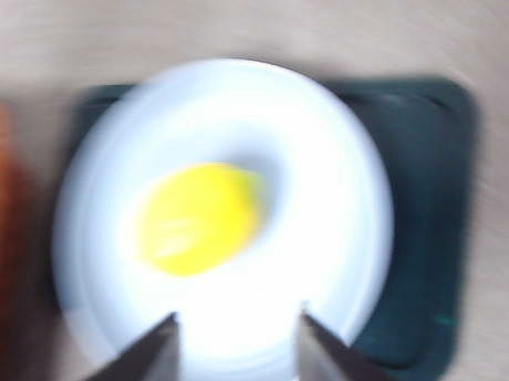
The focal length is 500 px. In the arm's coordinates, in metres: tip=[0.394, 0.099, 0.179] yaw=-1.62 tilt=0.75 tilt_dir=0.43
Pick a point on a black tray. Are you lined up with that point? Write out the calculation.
Black tray: pixel (421, 119)
Where the gripper would land if lowered straight down: (353, 362)
Error right in the image ≈ 0.043 m
Error up in the image ≈ 0.123 m
Image right, in the arm's axes = (cos(yaw), sin(yaw)) = (cos(-1.62), sin(-1.62)) = (-0.049, -0.999)
Image up, in the arm's axes = (-sin(yaw), cos(yaw)) = (0.999, -0.049)
Move = error right * image right + error up * image up = 0.043 * (-0.049, -0.999) + 0.123 * (0.999, -0.049) = (0.121, -0.049) m
Goal = tip + move = (0.394, 0.099) + (0.121, -0.049) = (0.515, 0.050) m
Length of the move = sqrt(0.121^2 + (-0.049)^2) = 0.131 m
Lined up (within 0.02 m)? 0.131 >= 0.02, so no
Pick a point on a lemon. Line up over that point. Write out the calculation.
Lemon: pixel (201, 213)
Where the gripper would land if lowered straight down: (353, 362)
Error right in the image ≈ -0.060 m
Error up in the image ≈ 0.069 m
Image right, in the arm's axes = (cos(yaw), sin(yaw)) = (cos(-1.62), sin(-1.62)) = (-0.049, -0.999)
Image up, in the arm's axes = (-sin(yaw), cos(yaw)) = (0.999, -0.049)
Move = error right * image right + error up * image up = -0.060 * (-0.049, -0.999) + 0.069 * (0.999, -0.049) = (0.072, 0.057) m
Goal = tip + move = (0.394, 0.099) + (0.072, 0.057) = (0.466, 0.156) m
Length of the move = sqrt(0.072^2 + 0.057^2) = 0.092 m
Lined up already (within 0.02 m)? 0.092 >= 0.02, so no
